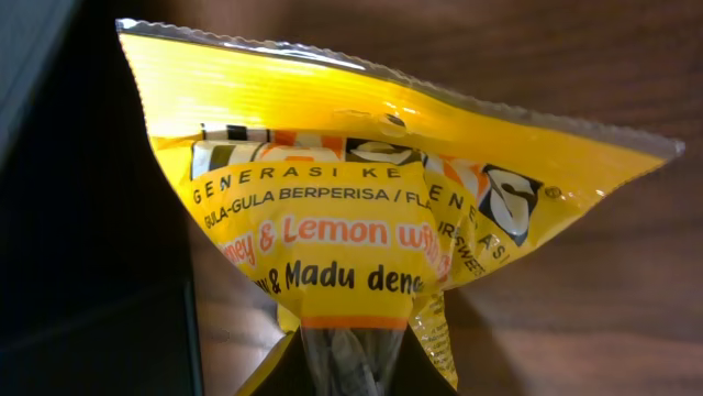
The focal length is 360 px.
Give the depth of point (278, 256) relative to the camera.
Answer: About 0.070 m.
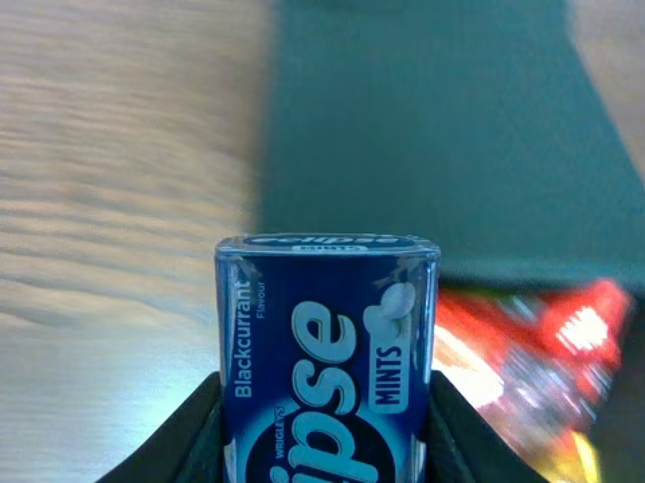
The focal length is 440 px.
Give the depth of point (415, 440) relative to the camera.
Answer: About 0.070 m.
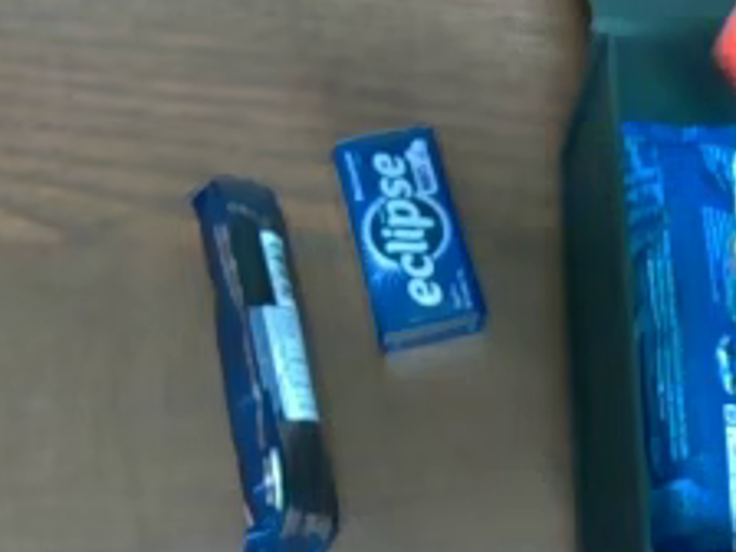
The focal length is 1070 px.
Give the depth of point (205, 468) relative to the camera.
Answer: About 0.373 m.
